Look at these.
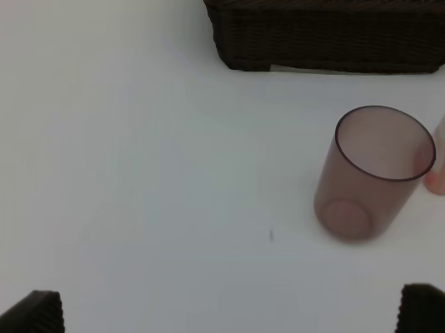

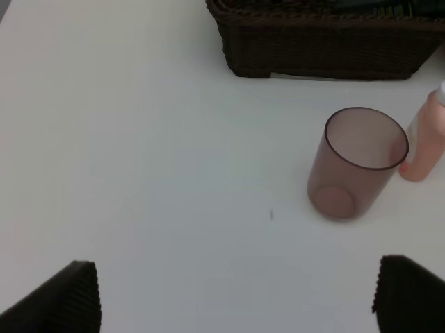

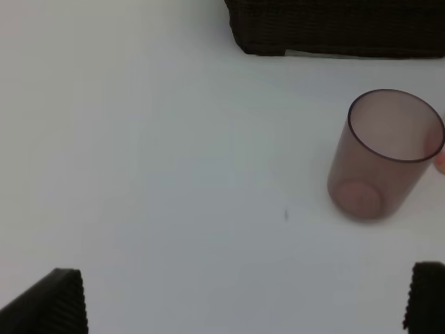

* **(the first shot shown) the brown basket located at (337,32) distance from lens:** 50.3 cm
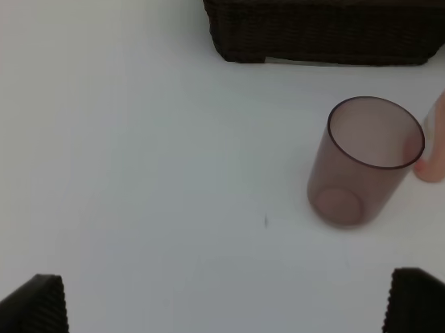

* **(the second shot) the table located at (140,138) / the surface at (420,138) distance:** 30.3 cm
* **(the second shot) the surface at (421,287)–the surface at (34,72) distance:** 55.8 cm
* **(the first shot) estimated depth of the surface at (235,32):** 50.4 cm
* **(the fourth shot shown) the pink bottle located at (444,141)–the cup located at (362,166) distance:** 12.5 cm
